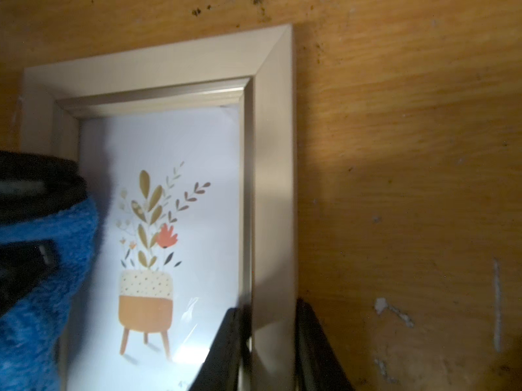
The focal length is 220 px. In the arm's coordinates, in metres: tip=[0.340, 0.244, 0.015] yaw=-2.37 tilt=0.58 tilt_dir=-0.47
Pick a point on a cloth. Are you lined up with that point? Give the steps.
Cloth: pixel (45, 288)
Going straight down, the gripper lands at: (257, 319)
Error right in the image ≈ -0.087 m
Error up in the image ≈ 0.012 m
Image right, in the arm's axes = (cos(yaw), sin(yaw)) = (cos(-2.37), sin(-2.37)) = (-0.717, -0.697)
Image up, in the arm's axes = (-sin(yaw), cos(yaw)) = (0.697, -0.717)
Move = error right × image right + error up × image up = -0.087 × (-0.717, -0.697) + 0.012 × (0.697, -0.717) = (0.071, 0.052) m
Goal = tip + move = (0.340, 0.244) + (0.071, 0.052) = (0.411, 0.296) m
Distance to move = √(0.071² + 0.052²) = 0.088 m
Lined up (within 0.02 m)? 0.088 ≥ 0.02, so no
